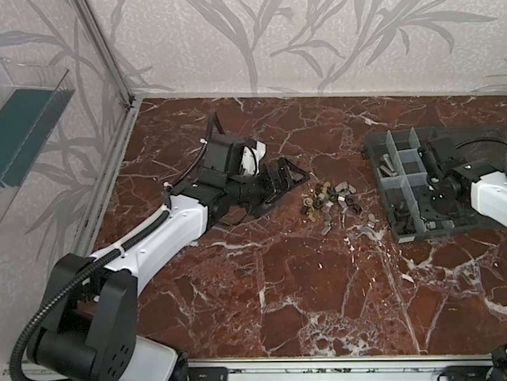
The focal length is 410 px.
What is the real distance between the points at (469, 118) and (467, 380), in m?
0.687
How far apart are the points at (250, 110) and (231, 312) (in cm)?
56.8
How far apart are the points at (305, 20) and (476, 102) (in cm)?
57.0
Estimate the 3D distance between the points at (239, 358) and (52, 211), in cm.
53.1
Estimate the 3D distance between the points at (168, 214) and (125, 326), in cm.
15.4
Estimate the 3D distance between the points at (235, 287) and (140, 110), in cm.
62.5
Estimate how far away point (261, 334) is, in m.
0.817
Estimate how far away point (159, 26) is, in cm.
109.6
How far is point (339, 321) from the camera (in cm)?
83.4
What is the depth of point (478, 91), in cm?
128.4
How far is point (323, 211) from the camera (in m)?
0.996
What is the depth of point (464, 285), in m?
0.884
